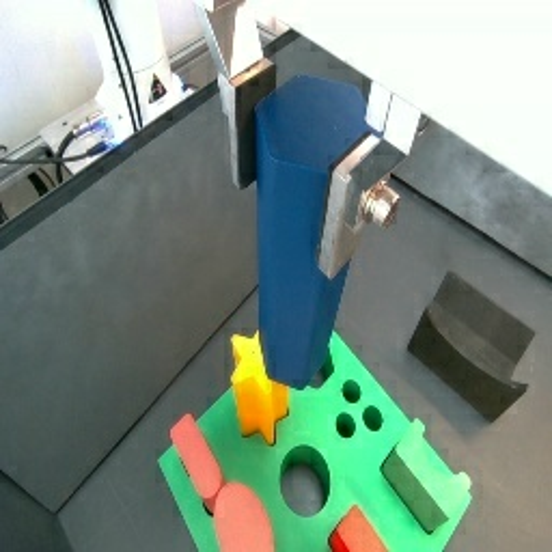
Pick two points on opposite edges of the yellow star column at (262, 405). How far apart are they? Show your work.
True size ≈ 10.1 cm
Edge pixels: (251, 339), (269, 443)
Size in pixels = √((269 - 251)² + (443 - 339)²) = 106 px
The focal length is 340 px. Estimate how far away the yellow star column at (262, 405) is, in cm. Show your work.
Distance from the camera = focal length · true size / size in pixels = 340 · 10.1 / 106 = 32.4 cm
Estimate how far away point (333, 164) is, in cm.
11.6
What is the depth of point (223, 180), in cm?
48.3
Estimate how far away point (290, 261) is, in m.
0.155
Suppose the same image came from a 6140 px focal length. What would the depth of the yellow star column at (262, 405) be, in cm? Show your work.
Distance from the camera = focal length · true size / size in pixels = 6140 · 10.1 / 106 = 585.0 cm
